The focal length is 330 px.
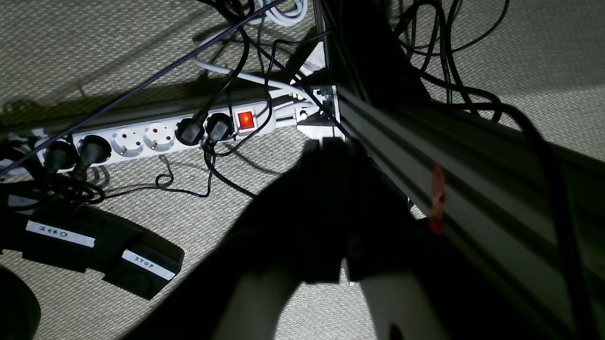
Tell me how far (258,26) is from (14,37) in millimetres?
363

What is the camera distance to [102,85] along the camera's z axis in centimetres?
55.8

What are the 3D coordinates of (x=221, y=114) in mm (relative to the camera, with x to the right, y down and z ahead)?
(-117, -83, 497)

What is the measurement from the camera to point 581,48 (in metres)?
0.603

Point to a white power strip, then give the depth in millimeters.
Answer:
(158,134), 511 millimeters

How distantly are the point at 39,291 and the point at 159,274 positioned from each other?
0.825 ft

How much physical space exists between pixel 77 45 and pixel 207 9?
0.206 metres

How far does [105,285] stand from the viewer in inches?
27.08

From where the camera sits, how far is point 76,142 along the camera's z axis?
50.6 cm

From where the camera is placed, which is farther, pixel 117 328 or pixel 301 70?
pixel 117 328

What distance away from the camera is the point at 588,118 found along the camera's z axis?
0.668 metres

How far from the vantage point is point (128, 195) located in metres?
0.626

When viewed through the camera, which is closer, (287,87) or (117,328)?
(287,87)

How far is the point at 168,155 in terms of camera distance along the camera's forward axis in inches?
23.65

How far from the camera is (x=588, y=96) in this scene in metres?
0.646

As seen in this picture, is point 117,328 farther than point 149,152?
Yes

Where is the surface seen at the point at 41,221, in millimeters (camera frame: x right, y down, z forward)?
(-430, 86, 575)

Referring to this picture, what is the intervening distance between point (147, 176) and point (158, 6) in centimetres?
28.5
